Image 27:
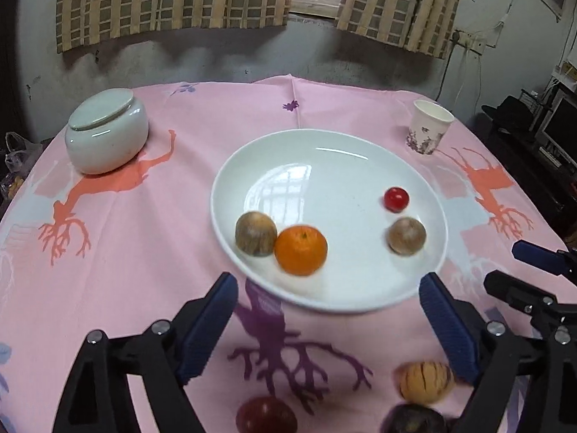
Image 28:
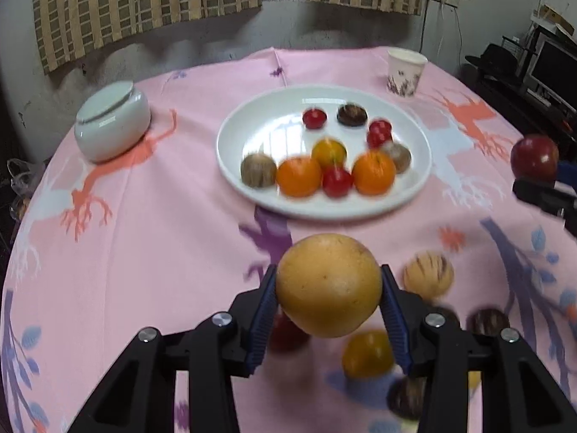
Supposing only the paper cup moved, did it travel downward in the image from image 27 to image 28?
no
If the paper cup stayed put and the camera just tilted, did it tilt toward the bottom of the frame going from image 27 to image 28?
yes
